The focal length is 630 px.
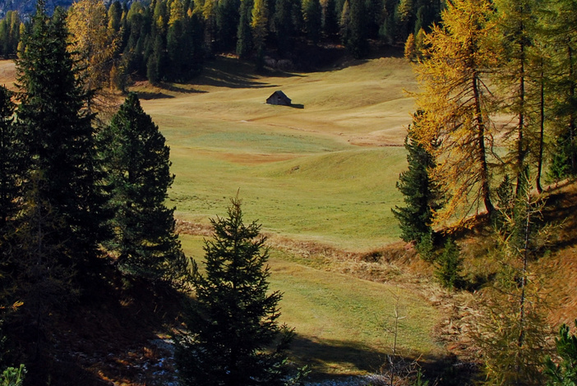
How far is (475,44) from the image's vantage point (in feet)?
105

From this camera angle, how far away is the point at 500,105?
33.1 meters

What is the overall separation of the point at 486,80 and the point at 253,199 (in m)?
18.7

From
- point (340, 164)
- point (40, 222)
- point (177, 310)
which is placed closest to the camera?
point (40, 222)

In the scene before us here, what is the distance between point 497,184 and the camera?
117 feet

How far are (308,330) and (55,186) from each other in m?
12.5

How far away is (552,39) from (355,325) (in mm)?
16286

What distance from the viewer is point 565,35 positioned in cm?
3068

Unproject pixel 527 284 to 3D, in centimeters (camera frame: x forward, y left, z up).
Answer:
(1661, -575, -214)

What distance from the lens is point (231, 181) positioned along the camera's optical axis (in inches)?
2044

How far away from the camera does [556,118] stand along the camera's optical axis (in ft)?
106

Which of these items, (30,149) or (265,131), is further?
(265,131)

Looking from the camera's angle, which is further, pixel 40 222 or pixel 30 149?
pixel 30 149

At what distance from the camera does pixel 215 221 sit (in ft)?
53.3

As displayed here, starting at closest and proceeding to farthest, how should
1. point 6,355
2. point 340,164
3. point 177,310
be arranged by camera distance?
point 6,355 < point 177,310 < point 340,164

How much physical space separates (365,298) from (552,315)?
8175mm

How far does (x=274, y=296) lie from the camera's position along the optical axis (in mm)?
15752

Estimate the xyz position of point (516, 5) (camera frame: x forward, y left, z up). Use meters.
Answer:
(31.40, -11.07, 9.32)

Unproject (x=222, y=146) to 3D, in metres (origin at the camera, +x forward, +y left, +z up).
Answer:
(64.89, 7.03, 4.95)

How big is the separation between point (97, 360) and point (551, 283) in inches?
826

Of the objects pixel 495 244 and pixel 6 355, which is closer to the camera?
pixel 6 355

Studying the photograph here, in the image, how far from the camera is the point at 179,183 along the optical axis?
48983 mm

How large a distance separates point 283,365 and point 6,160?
41.5 feet
